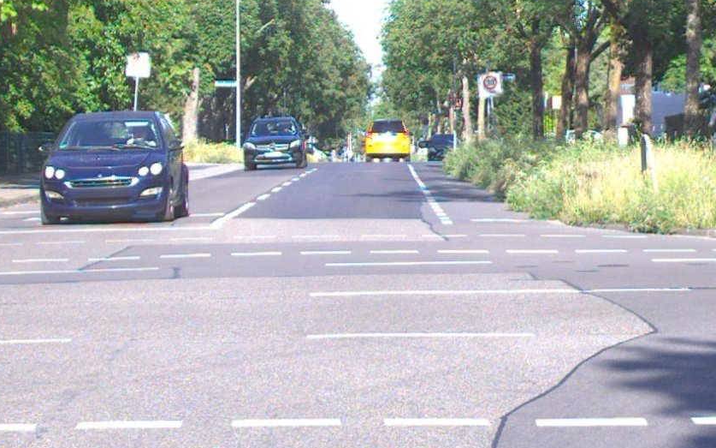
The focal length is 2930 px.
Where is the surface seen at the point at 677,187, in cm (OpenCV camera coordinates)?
(380, -44, 3470)

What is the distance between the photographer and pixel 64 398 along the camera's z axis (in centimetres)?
1495

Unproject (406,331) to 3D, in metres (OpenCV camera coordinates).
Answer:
(0.32, 0.69, 19.13)

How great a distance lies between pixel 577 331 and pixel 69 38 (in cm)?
4809

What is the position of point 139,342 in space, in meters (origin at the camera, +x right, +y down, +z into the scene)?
(-1.37, 0.74, 18.49)

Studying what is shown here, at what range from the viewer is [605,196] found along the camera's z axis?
36535 millimetres

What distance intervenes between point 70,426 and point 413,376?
2668mm

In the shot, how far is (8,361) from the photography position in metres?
17.1

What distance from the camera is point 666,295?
2217 centimetres

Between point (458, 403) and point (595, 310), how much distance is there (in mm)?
6411

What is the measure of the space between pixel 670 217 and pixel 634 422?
20.4 metres

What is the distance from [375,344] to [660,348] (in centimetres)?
178

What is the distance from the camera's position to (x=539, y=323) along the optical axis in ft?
64.7

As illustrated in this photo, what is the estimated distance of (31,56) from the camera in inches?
2646

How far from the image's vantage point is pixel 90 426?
44.6 ft

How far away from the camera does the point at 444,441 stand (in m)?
12.8

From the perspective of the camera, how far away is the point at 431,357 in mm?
16838
